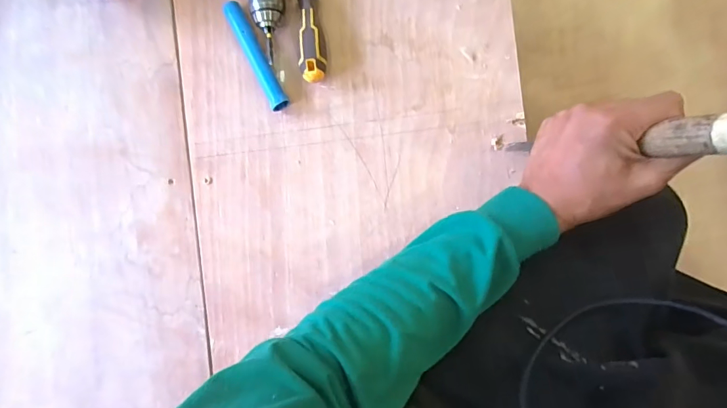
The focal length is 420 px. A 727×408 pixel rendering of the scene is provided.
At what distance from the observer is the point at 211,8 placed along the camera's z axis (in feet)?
1.627

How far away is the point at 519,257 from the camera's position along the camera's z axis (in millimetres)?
345

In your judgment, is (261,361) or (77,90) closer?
(261,361)

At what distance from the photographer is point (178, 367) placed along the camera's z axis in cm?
48.7

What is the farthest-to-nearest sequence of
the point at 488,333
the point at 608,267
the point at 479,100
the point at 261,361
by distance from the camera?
the point at 479,100
the point at 608,267
the point at 488,333
the point at 261,361

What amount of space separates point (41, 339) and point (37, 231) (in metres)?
0.138

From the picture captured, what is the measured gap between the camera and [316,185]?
1.612 feet

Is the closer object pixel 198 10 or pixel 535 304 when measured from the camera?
pixel 535 304

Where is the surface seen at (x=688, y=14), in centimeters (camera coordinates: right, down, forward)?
(69.2, -40.5, 95.0)

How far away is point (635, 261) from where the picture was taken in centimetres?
41.2

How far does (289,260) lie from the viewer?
49.0 centimetres

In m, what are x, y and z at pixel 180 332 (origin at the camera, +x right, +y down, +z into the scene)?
(-0.221, 0.155, 0.489)

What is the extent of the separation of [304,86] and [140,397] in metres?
0.421

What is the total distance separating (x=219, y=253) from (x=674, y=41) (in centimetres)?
103.6

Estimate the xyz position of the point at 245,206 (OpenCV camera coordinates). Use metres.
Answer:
(-0.142, 0.003, 0.493)

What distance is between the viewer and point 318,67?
0.469 metres

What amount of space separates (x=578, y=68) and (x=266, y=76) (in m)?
0.776

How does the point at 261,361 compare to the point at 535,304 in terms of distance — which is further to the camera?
the point at 535,304

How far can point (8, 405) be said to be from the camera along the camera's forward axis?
493mm

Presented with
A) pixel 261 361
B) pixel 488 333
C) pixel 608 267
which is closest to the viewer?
pixel 261 361

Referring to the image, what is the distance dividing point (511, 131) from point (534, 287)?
0.190 m

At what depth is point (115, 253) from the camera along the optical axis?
492mm

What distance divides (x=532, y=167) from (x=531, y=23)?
2.441 ft
